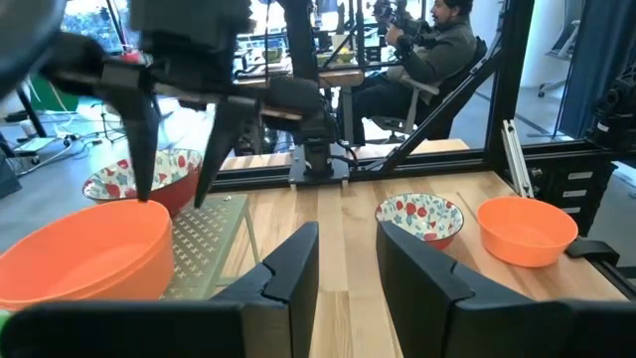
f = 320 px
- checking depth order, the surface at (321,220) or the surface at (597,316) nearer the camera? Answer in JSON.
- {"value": "surface at (597,316)"}
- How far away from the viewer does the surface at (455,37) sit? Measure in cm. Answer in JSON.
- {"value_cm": 182.8}
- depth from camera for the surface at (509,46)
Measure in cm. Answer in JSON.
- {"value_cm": 54.5}
